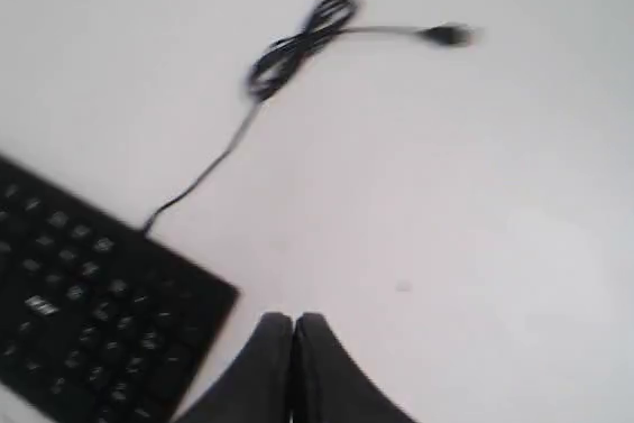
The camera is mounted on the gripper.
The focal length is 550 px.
### In the left-right direction, how far is the keyboard at pixel (89, 318) from the fingers?
Close to 0.129 m left.

### Would the hand remain short of the keyboard at pixel (89, 318) following a 0.4 m forward move along its axis? Answer yes or no.
no

